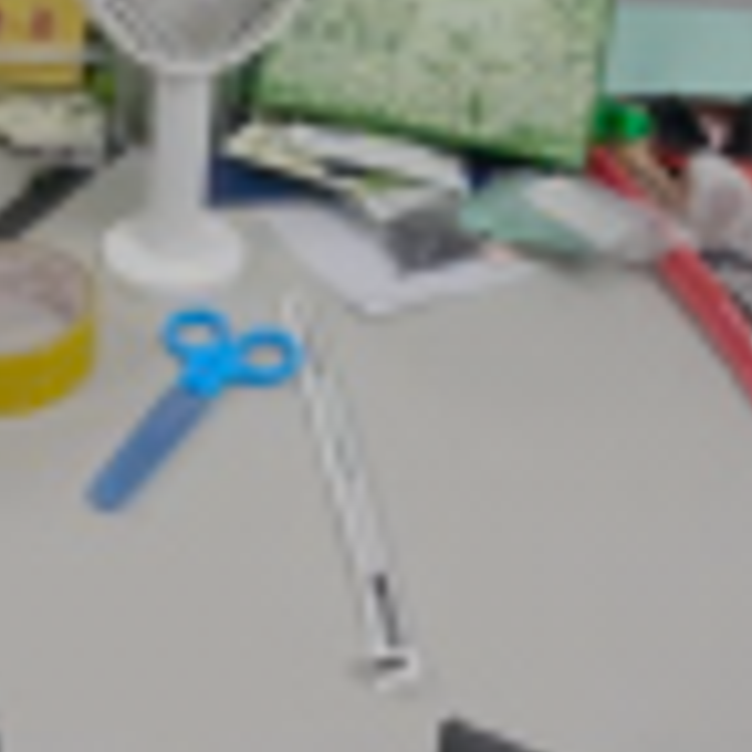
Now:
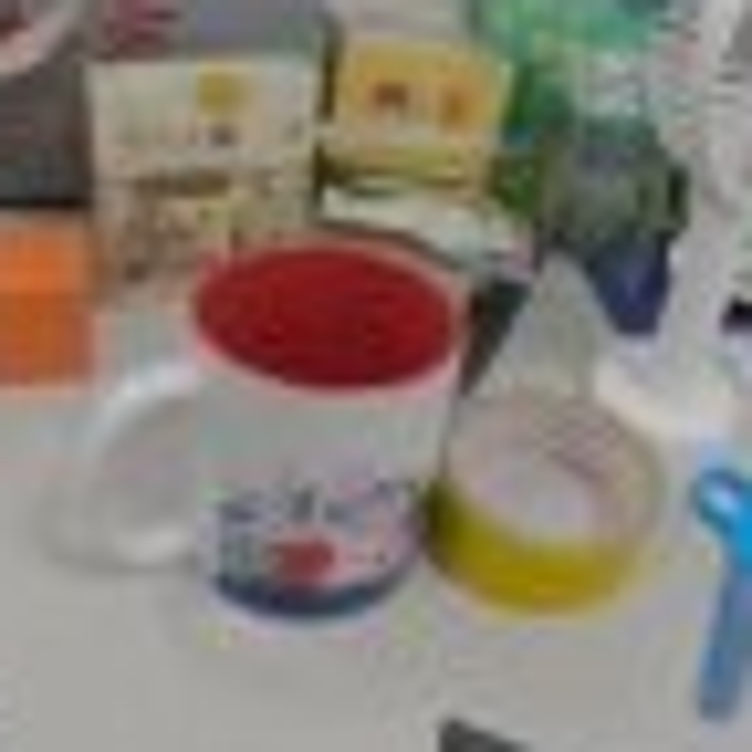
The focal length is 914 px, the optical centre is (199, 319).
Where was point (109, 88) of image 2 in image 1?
out of view
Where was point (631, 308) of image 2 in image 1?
hidden
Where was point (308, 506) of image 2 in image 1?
out of view
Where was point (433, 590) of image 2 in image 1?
out of view
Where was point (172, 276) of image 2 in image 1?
out of view
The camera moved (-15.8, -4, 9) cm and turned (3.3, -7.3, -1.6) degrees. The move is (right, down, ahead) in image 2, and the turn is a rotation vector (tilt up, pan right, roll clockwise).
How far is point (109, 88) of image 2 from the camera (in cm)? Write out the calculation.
In image 1: out of view, so can't triangulate
Estimated depth ≈ 36.6 cm
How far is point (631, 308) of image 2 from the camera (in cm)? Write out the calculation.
In image 1: hidden, so can't triangulate
Estimated depth ≈ 42.8 cm
